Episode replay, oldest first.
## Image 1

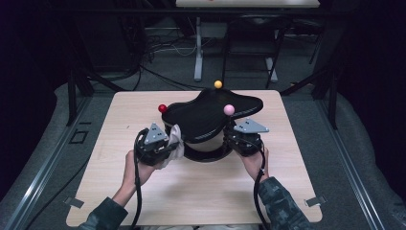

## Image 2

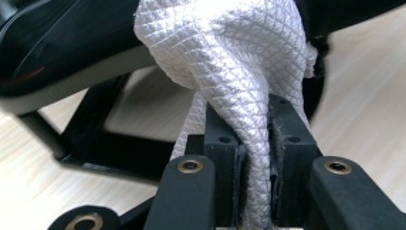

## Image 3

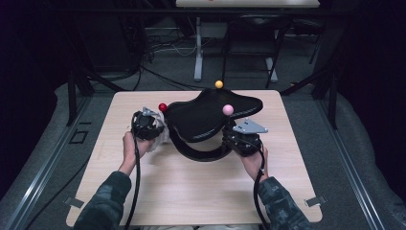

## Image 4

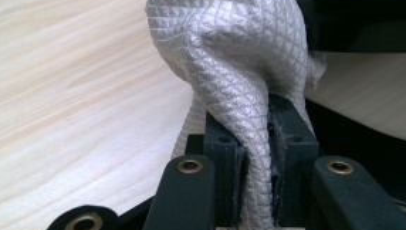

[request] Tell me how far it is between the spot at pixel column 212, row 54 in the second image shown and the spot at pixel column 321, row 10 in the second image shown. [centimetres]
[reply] Close to 4.1 centimetres.
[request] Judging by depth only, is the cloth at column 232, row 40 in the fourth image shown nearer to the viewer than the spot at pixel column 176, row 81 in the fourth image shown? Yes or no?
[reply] yes
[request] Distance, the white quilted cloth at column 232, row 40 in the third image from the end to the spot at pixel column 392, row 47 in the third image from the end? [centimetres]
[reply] roughly 31.9 centimetres
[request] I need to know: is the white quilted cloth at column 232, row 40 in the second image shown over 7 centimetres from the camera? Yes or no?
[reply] yes
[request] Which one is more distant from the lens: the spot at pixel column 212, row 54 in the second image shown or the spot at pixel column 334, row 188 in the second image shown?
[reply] The spot at pixel column 212, row 54 in the second image shown, by depth.
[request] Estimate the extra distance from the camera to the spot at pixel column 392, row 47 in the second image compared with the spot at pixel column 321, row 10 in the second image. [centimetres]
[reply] The spot at pixel column 392, row 47 in the second image sits 23.0 centimetres further back.
